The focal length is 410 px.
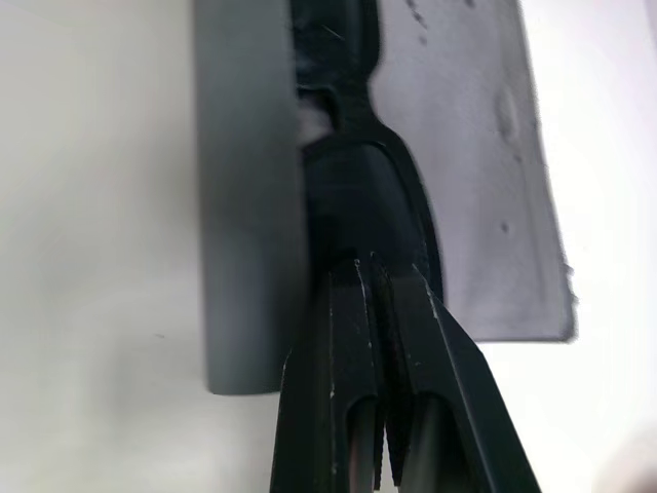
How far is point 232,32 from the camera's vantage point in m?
0.095

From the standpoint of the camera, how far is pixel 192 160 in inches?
4.54

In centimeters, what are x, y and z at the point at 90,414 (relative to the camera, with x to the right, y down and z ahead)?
(-5.7, 4.1, 9.8)

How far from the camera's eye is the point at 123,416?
101mm

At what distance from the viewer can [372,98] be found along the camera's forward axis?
0.128 metres

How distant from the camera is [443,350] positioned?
6.1 cm

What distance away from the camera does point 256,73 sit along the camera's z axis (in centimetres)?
9.5

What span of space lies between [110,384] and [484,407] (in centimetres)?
8.9

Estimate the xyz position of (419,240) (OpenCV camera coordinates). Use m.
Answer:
(0.026, -0.002, 0.112)

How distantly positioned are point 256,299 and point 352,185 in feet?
0.128

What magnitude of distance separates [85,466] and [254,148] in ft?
0.280

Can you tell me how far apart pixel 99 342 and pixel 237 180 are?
0.054 meters

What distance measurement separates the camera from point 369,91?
0.388ft

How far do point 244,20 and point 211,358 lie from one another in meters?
0.085

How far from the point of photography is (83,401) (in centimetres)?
9.8

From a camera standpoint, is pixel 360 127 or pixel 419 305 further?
pixel 360 127

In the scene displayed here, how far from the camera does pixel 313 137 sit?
0.105 meters

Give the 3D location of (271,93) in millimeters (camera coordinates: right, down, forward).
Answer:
(-12, -36, 96)

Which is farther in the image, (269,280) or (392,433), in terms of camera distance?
(269,280)

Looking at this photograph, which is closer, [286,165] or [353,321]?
[353,321]
